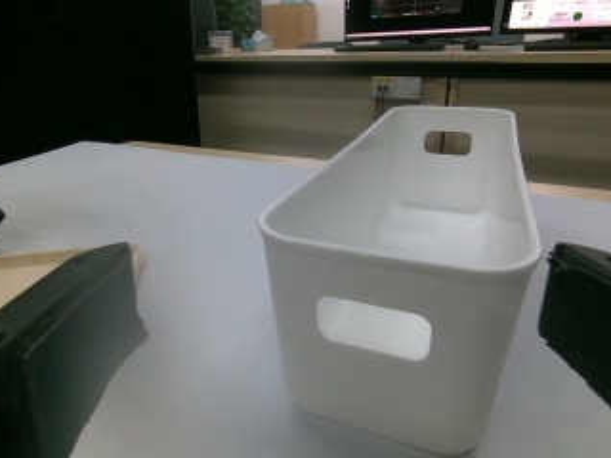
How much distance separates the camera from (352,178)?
0.263m

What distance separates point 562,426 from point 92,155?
642 millimetres

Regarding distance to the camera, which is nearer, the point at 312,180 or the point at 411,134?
the point at 312,180

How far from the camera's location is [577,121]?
132.9 cm

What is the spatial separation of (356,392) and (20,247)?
33.5cm

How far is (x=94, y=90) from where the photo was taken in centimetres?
150.9

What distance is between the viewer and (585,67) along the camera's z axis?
3.154ft

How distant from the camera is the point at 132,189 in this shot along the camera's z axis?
1.561 ft

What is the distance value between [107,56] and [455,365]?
1659mm

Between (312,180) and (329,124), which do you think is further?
(329,124)

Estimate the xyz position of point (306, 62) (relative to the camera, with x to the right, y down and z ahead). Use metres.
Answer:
(0.002, -0.499, 1.236)

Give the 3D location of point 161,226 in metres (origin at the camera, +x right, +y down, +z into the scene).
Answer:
(-0.135, -0.003, 0.386)

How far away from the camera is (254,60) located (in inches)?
51.62

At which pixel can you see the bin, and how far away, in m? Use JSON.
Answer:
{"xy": [411, 287], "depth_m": 0.133}

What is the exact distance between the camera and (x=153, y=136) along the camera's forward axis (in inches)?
62.18

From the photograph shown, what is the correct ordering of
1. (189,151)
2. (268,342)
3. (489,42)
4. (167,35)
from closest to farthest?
1. (268,342)
2. (189,151)
3. (167,35)
4. (489,42)

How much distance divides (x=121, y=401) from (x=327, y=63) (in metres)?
1.169

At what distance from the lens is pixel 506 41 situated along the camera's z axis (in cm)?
156.9
